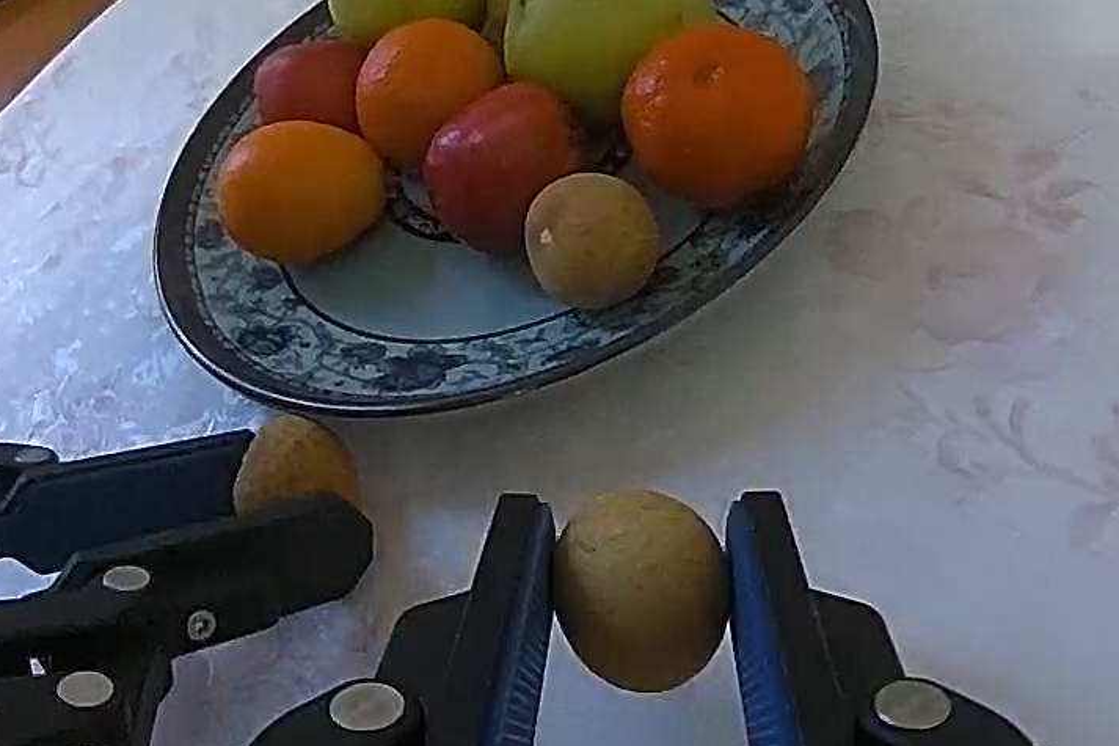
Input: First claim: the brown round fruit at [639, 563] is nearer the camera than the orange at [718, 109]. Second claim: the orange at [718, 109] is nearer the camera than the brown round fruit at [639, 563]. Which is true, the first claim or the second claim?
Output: the first claim
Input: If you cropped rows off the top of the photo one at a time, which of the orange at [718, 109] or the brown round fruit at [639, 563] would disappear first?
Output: the orange
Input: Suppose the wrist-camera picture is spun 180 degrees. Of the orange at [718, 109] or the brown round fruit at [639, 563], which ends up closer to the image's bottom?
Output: the orange
